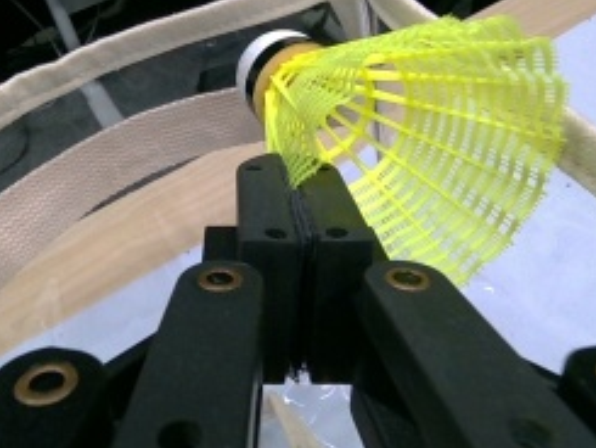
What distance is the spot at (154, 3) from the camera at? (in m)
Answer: 1.895 m
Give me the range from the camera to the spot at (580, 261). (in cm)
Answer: 32.3 cm
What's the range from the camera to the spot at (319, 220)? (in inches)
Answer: 3.6 in
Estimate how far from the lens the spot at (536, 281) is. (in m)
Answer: 0.316 m
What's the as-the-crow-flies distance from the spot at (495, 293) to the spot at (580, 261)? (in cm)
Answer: 5.6 cm
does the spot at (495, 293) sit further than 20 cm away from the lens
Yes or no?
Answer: yes
